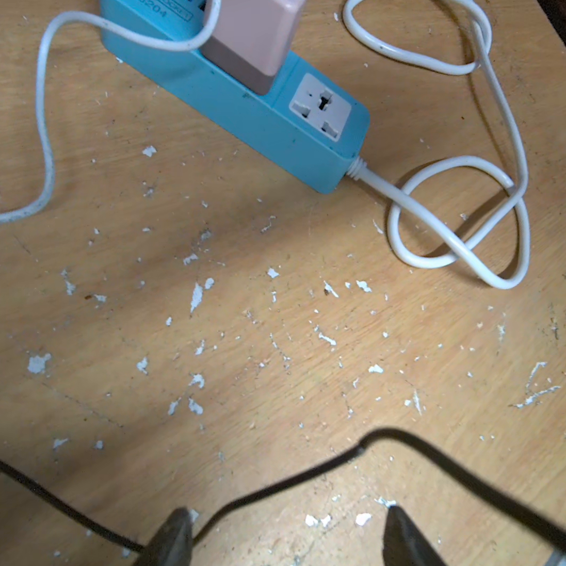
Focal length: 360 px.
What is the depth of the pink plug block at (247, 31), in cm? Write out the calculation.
Physical span ≈ 3.6 cm
Edge pixels: (218, 20), (290, 48)
Apparent span = √((290 - 218)² + (48 - 20)²) = 77 px
Depth = focal length × physical span / apparent span = 360 × 3.6 / 77 = 16.8 cm
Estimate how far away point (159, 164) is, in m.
0.195
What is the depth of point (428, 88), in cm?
30.9
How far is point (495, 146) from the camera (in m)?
0.325
